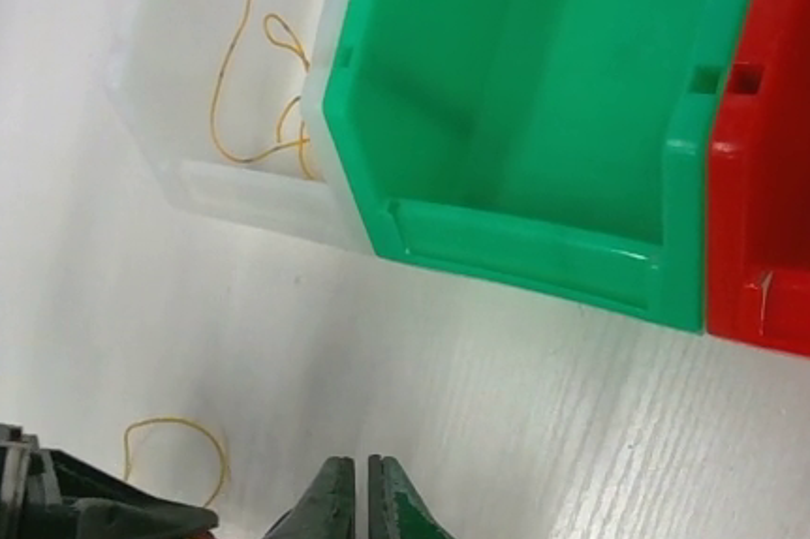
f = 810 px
Input: quick check: the green tray at (538, 46) left or right of the tool tip
Output: right
